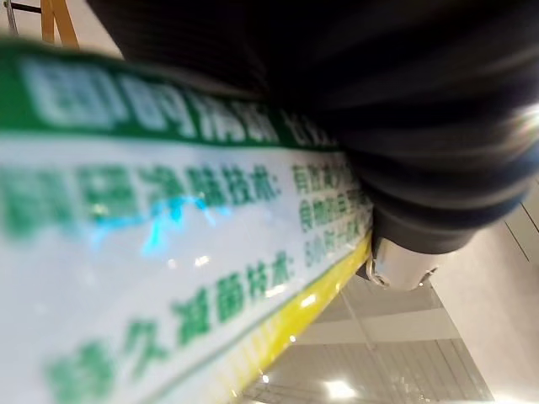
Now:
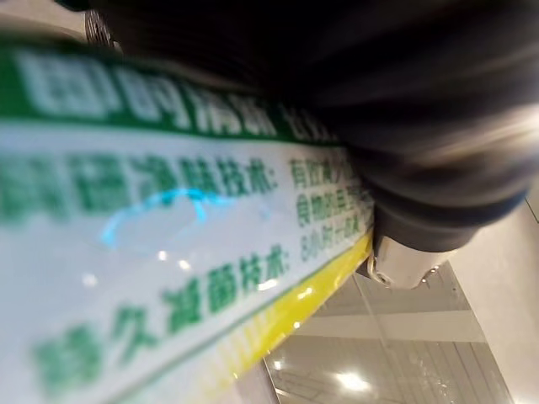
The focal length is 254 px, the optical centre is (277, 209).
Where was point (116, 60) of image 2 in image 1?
on the gripper
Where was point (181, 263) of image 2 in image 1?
moved
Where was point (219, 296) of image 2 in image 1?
moved
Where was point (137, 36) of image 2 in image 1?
on the gripper
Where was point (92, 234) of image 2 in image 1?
moved
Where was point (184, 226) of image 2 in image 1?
moved
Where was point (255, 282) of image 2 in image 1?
moved
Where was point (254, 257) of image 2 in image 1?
moved
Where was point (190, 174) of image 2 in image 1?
moved
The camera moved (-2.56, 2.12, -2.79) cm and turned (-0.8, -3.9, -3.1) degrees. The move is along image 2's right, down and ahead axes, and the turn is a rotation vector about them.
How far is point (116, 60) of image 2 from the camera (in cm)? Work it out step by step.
In image 1: it moves with the camera, so can't triangulate
Depth ≈ 4.5 cm
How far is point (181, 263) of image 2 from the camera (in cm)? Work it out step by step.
In image 1: it moved, so can't triangulate
Depth ≈ 4.6 cm
